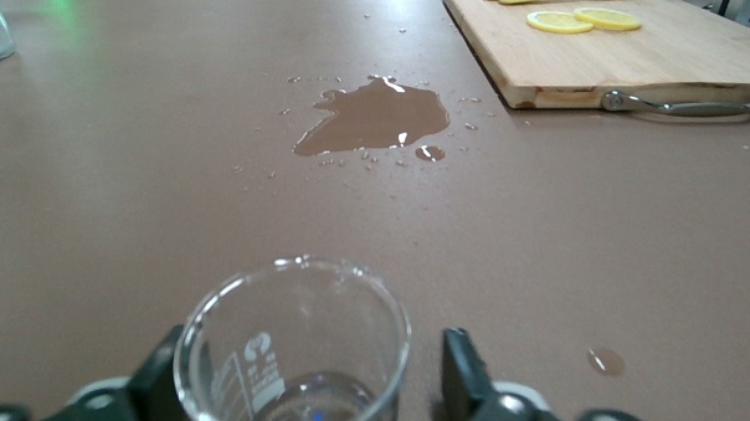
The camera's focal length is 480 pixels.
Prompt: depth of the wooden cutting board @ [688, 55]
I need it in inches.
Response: The estimated depth of the wooden cutting board from the camera is 14.2 in.

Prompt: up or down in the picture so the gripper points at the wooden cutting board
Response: To face the wooden cutting board head-on, the arm should shift in its camera frame up.

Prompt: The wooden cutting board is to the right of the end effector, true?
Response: Yes

